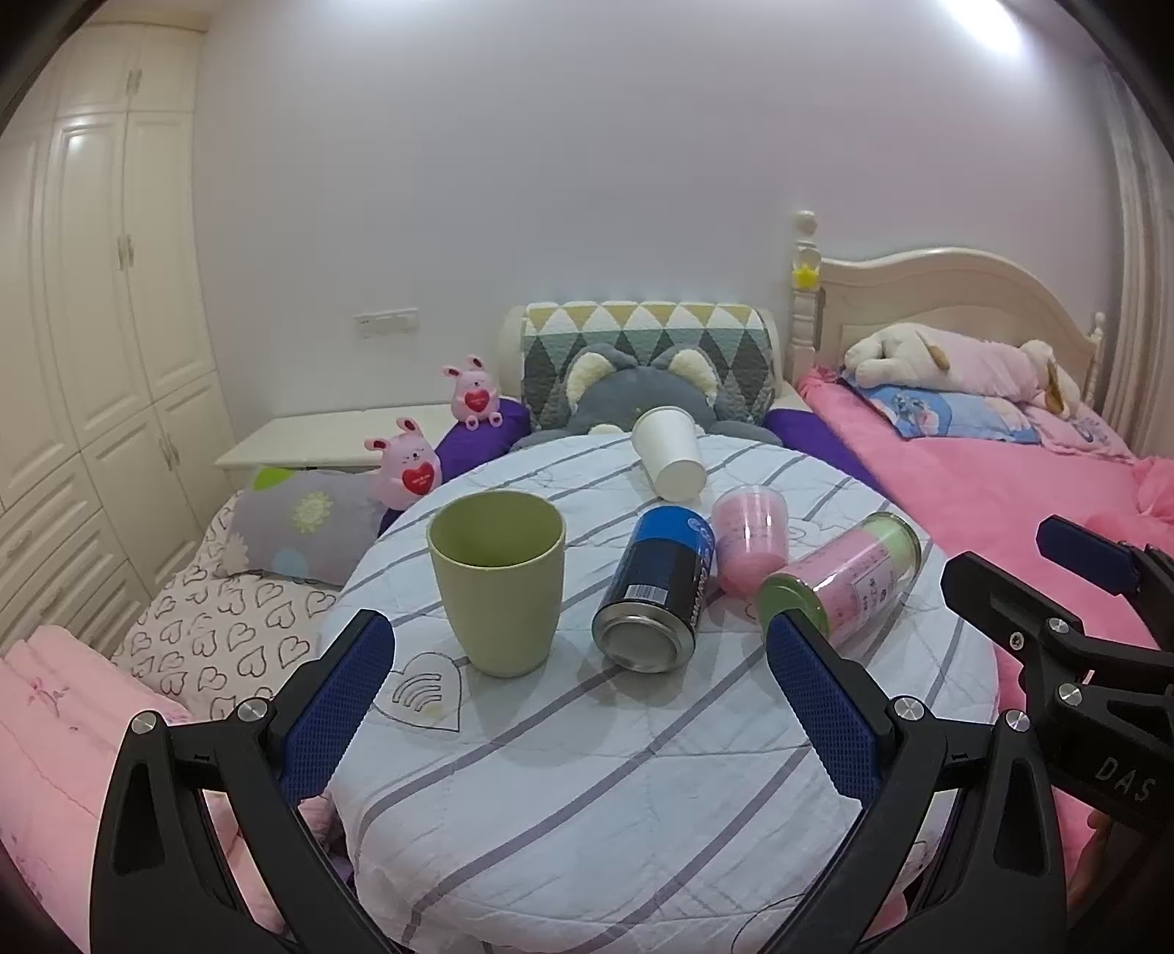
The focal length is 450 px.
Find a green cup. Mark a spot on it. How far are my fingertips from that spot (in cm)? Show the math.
Where the fingertips would meet: pixel (577, 600), depth ≈ 13.1 cm
Green cup: pixel (499, 579), depth ≈ 21.9 cm
Forward = object depth - fingertip depth = 21.9 - 13.1 = 8.8 cm
Right of the fingertips ≈ -3.9 cm
Down from the fingertips ≈ 1.3 cm
Total distance = sqrt(forward^2 + right^2 + down^2) = sqrt(8.8^2 + (-3.9)^2 + 1.3^2) = 9.7 cm
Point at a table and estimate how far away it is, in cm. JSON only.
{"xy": [624, 770], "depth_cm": 20.8}
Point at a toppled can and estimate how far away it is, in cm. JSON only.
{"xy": [656, 587], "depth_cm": 25.5}
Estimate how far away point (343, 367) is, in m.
1.43
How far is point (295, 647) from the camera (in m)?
0.78
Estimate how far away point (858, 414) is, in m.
0.99
